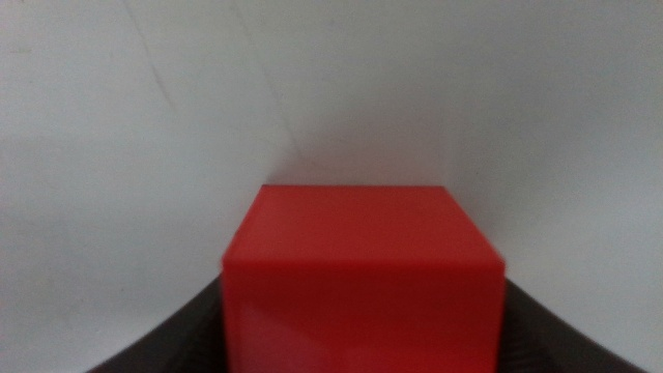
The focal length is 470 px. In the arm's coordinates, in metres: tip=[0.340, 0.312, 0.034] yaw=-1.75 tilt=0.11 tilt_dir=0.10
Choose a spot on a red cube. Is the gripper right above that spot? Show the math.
Red cube: pixel (362, 270)
Spot straight below the gripper: (356, 275)
Gap right in the image: about 0.000 m
Gap up in the image: about 0.022 m
Image right, in the arm's axes = (cos(yaw), sin(yaw)) = (cos(-1.75), sin(-1.75)) = (-0.178, -0.984)
Image up, in the arm's axes = (-sin(yaw), cos(yaw)) = (0.984, -0.178)
Move = gap right * image right + gap up * image up = 0.000 * (-0.178, -0.984) + 0.022 * (0.984, -0.178) = (0.022, -0.004) m
New position = tip + move = (0.340, 0.312) + (0.022, -0.004) = (0.362, 0.308) m
Distance to move = sqrt(0.022^2 + (-0.004)^2) = 0.022 m
Lined up (within 0.02 m)? 0.022 >= 0.02, so no
